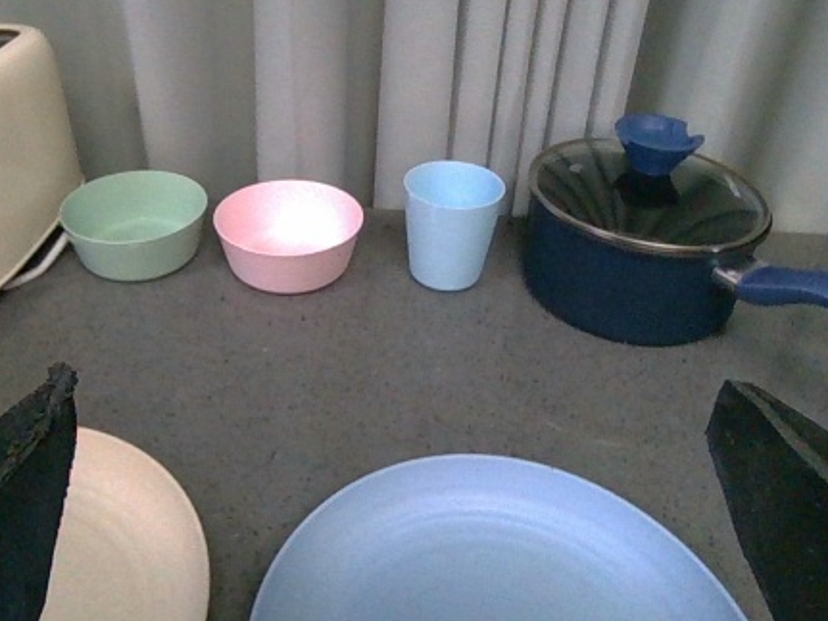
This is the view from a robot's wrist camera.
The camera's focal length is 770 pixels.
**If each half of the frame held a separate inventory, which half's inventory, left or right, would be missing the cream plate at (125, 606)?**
right

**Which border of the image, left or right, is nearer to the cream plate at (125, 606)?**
left

